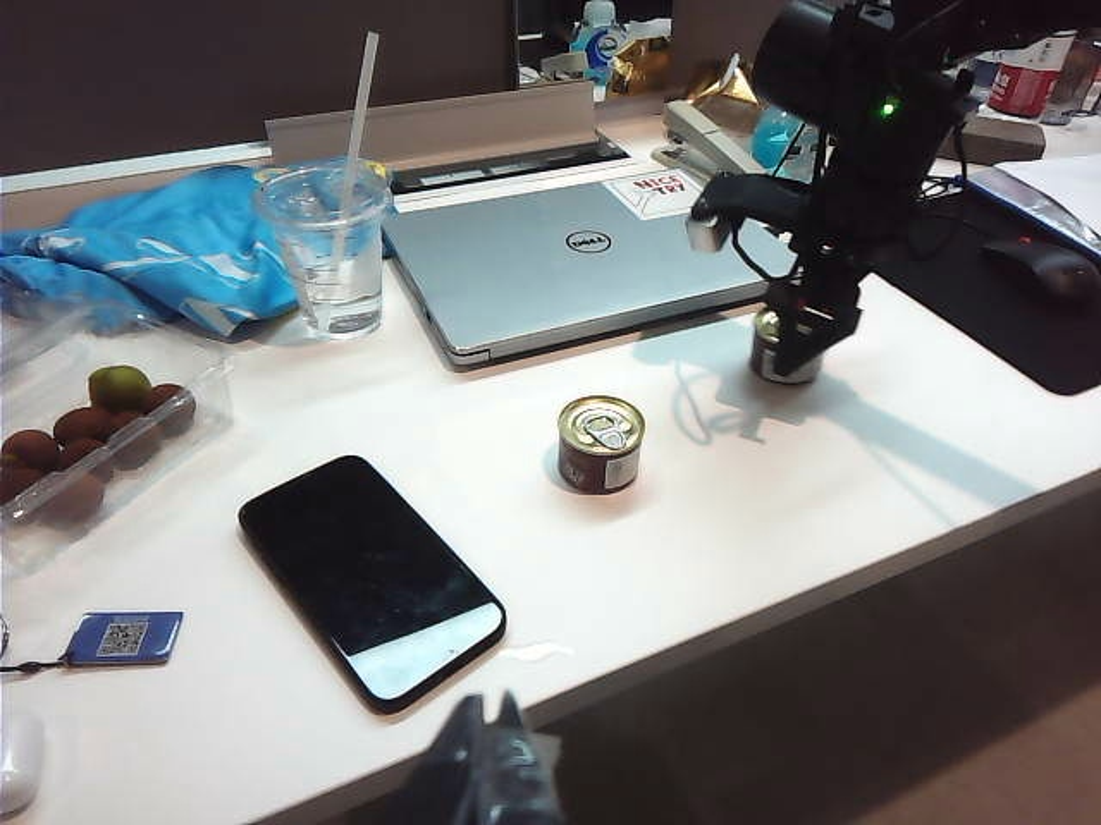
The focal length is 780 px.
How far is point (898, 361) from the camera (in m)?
0.608
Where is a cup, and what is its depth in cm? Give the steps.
Position in the image: (331, 248)
Edge pixels: (309, 163), (377, 325)
Apparent size = sqrt((377 - 309)^2 + (325 - 163)^2) = 176 px
Actual size ≈ 12.7 cm
Depth = focal length * actual size / apparent size = 780 * 12.7 / 176 = 56.3 cm
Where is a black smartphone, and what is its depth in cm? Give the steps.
Position in the image: (403, 614)
Edge pixels: (308, 620), (430, 528)
Apparent size = sqrt((430 - 308)^2 + (620 - 528)^2) = 153 px
Actual size ≈ 8.1 cm
Depth = focal length * actual size / apparent size = 780 * 8.1 / 153 = 41.3 cm
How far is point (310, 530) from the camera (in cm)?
44.7
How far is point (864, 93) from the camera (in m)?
0.435
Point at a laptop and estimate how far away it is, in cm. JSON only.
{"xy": [525, 274], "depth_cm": 64.8}
